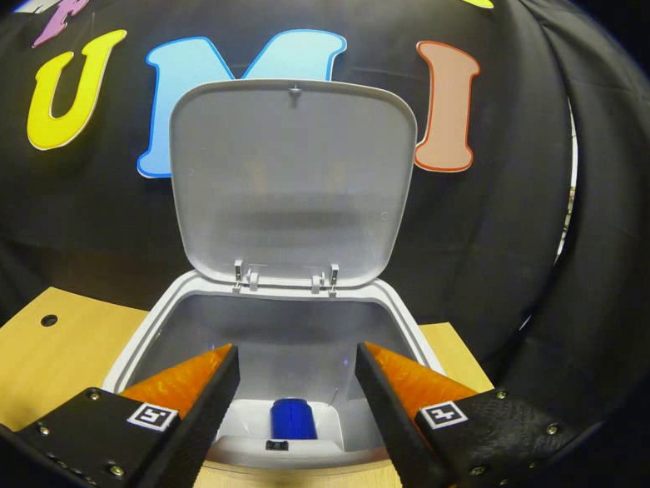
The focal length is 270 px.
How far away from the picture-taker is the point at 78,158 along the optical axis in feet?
1.038

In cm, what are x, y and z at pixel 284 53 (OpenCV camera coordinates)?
(-5.2, -32.9, 30.2)

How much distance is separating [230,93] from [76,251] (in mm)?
573

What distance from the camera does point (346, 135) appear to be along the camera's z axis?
172 mm

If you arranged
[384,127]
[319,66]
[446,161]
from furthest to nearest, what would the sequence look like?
1. [446,161]
2. [319,66]
3. [384,127]

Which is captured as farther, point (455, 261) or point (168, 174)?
point (455, 261)

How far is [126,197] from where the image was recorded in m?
0.370

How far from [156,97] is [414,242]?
548 mm

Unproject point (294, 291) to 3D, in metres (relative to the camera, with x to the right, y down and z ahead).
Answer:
(-0.027, 0.049, 0.237)

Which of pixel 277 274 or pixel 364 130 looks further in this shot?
pixel 277 274

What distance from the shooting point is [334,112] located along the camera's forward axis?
162 millimetres

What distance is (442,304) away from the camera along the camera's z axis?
568 mm

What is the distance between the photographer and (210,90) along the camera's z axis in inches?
5.54

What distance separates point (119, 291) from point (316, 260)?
520 mm

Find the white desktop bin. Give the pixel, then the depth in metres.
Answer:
[146,332], 0.143 metres

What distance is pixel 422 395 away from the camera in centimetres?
8.9

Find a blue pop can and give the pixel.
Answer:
[294,418]

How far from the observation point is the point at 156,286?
0.456m

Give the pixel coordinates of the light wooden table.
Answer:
(37, 361)

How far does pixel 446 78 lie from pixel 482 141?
153 millimetres
